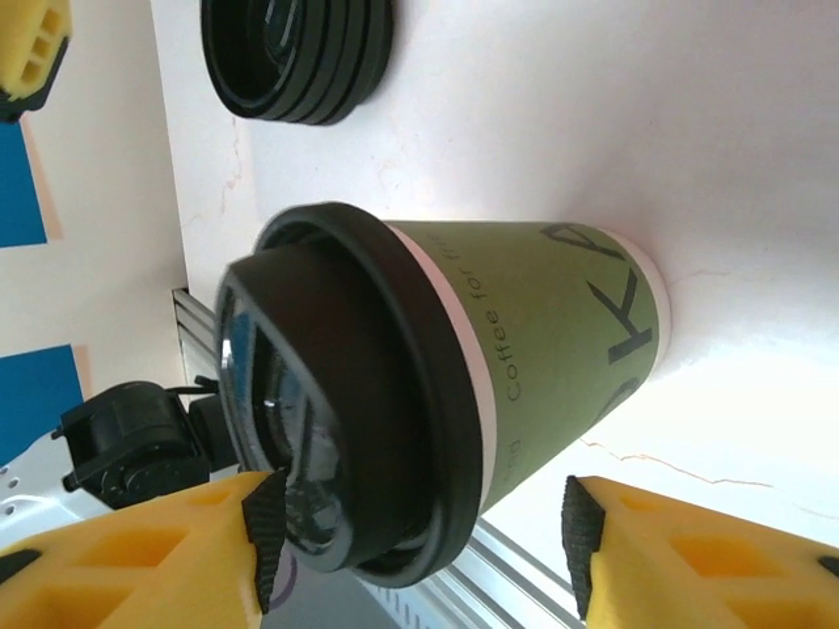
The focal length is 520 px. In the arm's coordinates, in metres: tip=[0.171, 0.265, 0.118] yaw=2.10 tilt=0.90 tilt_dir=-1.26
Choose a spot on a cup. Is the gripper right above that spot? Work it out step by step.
Cup: pixel (525, 354)
Where the gripper would land: (424, 498)
Gap right in the picture ≈ 0.000 m
Gap up in the picture ≈ 0.021 m
Picture right, in the arm's axes = (cos(yaw), sin(yaw)) = (cos(2.10), sin(2.10)) = (-0.505, 0.863)
Picture up, in the arm's axes = (-sin(yaw), cos(yaw)) = (-0.863, -0.505)
Move = gap right · picture right + gap up · picture up = 0.000 · (-0.505, 0.863) + 0.021 · (-0.863, -0.505) = (-0.018, -0.011) m
Target = tip + move = (0.171, 0.265) + (-0.018, -0.011) = (0.153, 0.254) m
Length of the move = √((-0.018)² + (-0.011)²) = 0.021 m
Lined up (within 0.02 m)? 0.021 ≥ 0.02, so no
